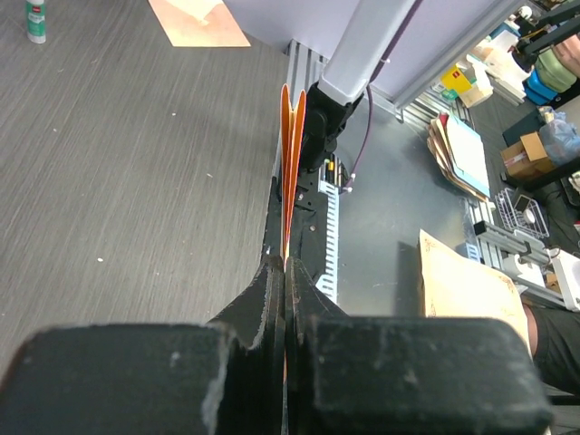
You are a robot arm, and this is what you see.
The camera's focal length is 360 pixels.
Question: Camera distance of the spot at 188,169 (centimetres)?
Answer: 49.6 cm

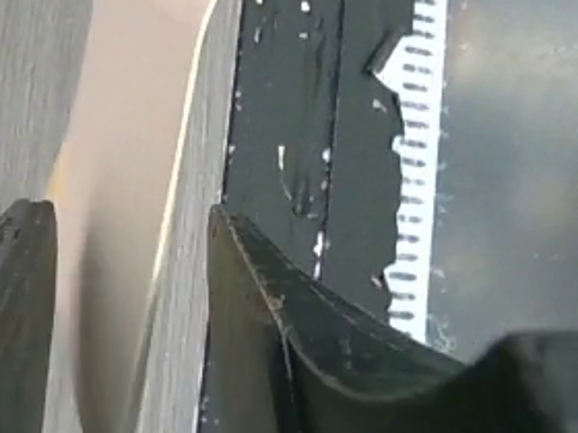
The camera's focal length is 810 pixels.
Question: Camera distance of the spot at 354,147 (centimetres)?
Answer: 47.1 cm

